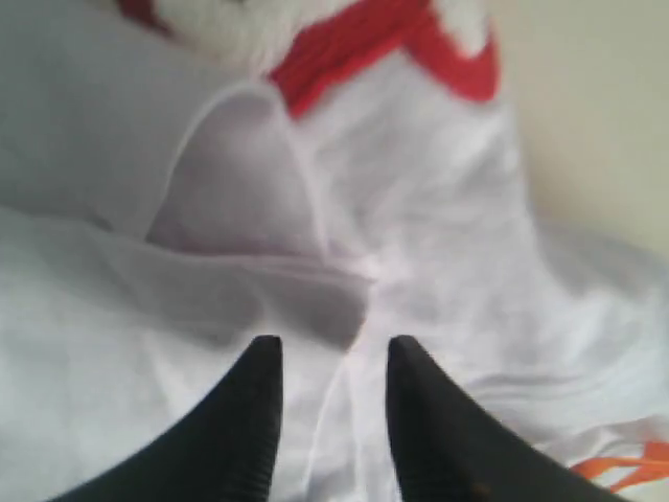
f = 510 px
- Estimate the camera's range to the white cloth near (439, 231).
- 12.2 centimetres
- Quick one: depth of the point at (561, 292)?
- 12.9 centimetres
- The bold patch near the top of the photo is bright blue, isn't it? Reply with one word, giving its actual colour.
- Red
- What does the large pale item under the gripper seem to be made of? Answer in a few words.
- Thin fabric
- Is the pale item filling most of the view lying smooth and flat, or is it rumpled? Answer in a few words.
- Rumpled, with folds
